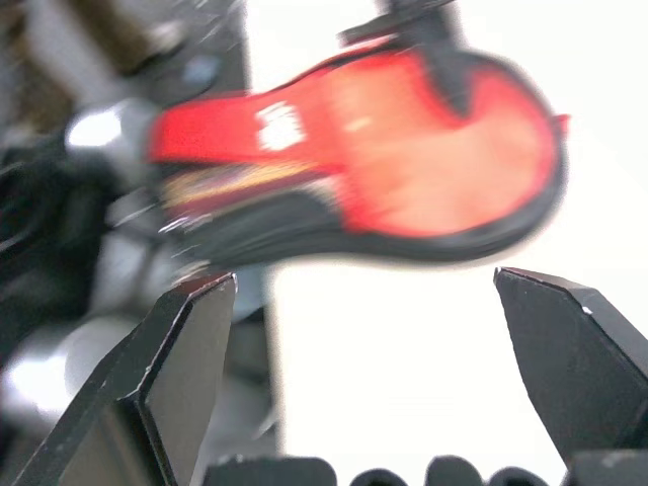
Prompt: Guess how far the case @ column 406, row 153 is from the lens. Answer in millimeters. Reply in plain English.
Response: Looking through the camera, the case @ column 406, row 153 is about 264 millimeters away.

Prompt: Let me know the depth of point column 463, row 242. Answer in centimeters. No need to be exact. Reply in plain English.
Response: Point column 463, row 242 sits 25 centimeters from the camera.

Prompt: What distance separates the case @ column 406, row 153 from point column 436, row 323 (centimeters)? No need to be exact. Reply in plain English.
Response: In the real scene, the case @ column 406, row 153 and point column 436, row 323 are separated by 11 centimeters, point to point.

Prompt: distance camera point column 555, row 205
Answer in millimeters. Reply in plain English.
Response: The z-distance from the camera to point column 555, row 205 is 268 millimeters.

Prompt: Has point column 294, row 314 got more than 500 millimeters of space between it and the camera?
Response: no

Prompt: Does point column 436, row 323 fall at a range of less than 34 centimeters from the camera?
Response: yes

